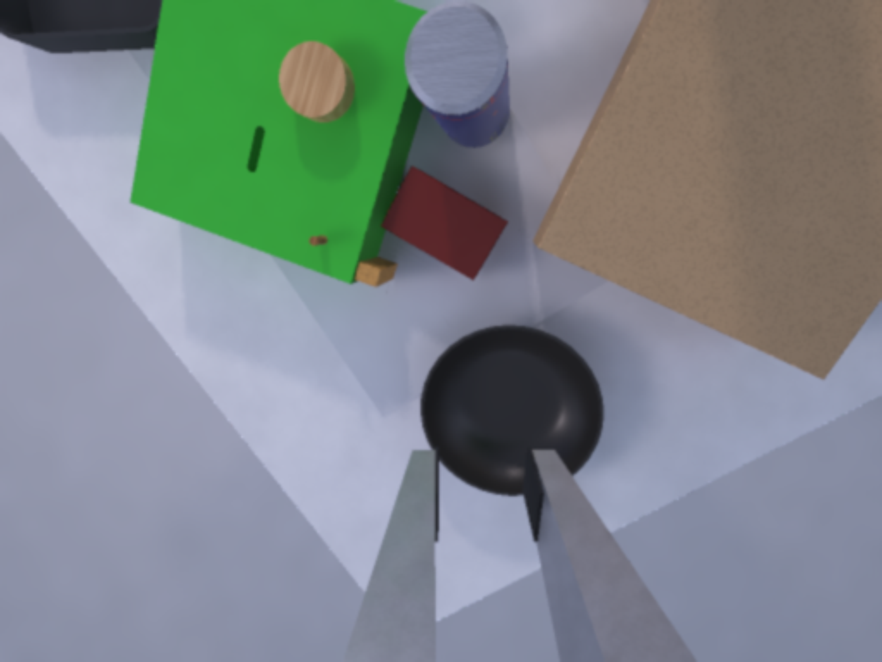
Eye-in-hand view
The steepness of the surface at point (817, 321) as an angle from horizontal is 0 deg.
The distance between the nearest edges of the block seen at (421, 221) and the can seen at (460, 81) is 0.031 m.
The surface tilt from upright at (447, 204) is 90 deg.
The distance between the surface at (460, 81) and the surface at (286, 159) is 0.156 m.
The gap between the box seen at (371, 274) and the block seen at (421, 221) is 0.025 m.
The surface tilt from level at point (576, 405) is 42 deg.
